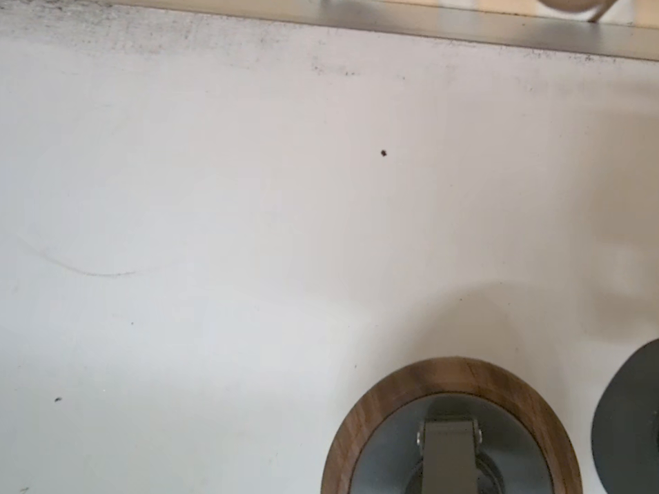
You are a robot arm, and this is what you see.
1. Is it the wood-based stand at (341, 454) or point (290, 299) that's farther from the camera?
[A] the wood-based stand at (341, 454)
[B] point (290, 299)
B
